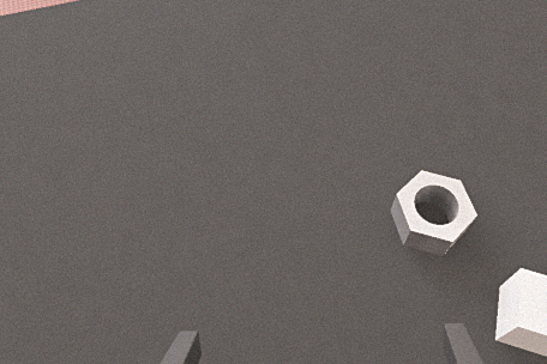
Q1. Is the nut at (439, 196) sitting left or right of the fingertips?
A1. Right.

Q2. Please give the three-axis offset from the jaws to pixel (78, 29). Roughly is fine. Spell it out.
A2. Left by nineteen centimetres, then up by nine centimetres, then forward by twenty-two centimetres.

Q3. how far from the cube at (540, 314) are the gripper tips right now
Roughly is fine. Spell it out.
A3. Twelve centimetres.

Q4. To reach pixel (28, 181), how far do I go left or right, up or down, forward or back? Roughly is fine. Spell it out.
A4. Left by seventeen centimetres, then up by one centimetre, then forward by twelve centimetres.

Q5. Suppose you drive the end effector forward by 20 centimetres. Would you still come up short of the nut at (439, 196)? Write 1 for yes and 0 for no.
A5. 0

